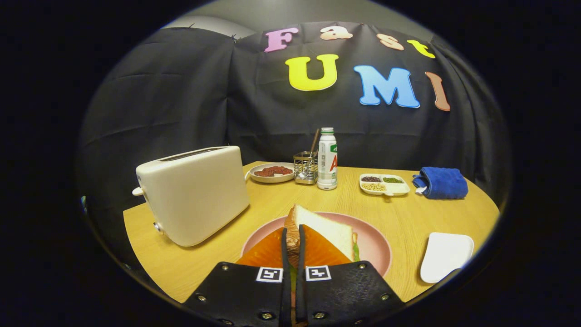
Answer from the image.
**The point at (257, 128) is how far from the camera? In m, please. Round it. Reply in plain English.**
It's about 0.81 metres away.

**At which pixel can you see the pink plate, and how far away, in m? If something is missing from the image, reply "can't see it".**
(374, 243), 0.17 metres

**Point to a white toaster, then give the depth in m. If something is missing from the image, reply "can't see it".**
(195, 193), 0.19 metres

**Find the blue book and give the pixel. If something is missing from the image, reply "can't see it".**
can't see it

